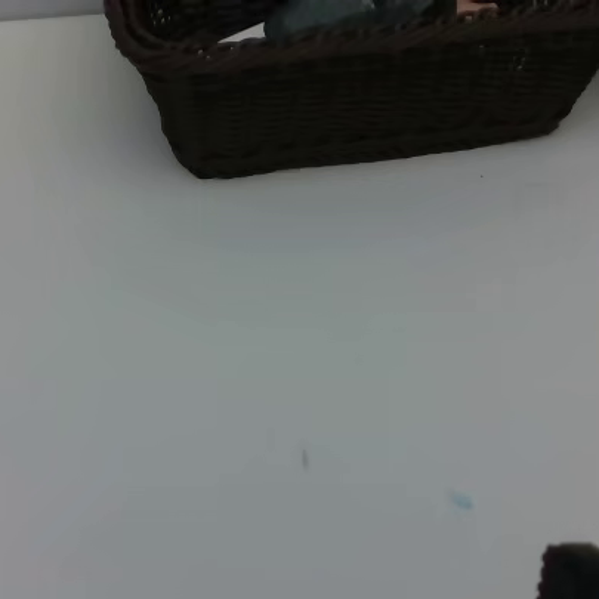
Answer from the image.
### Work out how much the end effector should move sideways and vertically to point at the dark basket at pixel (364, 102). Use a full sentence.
To point right at the dark basket at pixel (364, 102), I need to shift 6.9cm right and 1.7cm up.

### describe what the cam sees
A mostly bare, pale surface with a dark woven container holding a few items at the top and part of a dark object at the bottom right corner.

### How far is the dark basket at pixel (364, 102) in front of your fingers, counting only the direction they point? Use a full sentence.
The approach-axis offset between the TCP and the dark basket at pixel (364, 102) is 36.8cm.

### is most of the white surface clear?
Yes, most of it is empty.

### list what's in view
A dark wicker basket with some items inside, a whitish surface with a few small marks, and a dark object cut off at the lower right.

